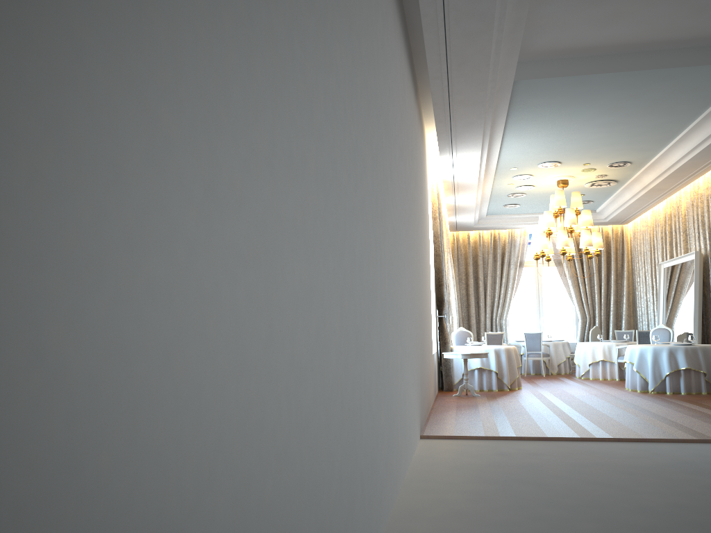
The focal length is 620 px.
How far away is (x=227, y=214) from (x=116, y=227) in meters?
0.45

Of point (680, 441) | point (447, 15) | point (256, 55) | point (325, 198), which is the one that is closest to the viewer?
point (256, 55)

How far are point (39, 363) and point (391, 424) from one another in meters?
3.66

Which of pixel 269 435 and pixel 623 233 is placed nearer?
pixel 269 435

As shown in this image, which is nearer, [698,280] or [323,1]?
[323,1]

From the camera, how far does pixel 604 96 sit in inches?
332

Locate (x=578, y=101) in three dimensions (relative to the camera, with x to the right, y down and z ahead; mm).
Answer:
(3127, -2310, 8625)

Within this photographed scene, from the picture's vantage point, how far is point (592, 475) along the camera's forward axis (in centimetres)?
503

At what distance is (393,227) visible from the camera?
475cm

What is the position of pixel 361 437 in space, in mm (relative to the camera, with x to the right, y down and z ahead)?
(29, 833, 2995)

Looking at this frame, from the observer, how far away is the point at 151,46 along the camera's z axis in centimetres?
104

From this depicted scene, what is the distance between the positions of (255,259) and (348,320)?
4.19ft

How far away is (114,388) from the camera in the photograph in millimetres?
897

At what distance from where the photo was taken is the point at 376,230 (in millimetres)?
3794

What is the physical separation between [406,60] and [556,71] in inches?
91.4

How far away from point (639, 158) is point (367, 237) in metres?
9.88

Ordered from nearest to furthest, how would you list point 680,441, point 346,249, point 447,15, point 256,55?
point 256,55, point 346,249, point 447,15, point 680,441

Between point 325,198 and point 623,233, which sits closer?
point 325,198

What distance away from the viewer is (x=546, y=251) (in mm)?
13321

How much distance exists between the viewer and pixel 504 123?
9.36 metres

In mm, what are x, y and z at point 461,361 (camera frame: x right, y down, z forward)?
(2047, 1846, 11904)

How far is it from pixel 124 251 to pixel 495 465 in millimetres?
5096

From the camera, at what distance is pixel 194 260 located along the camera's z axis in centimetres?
118
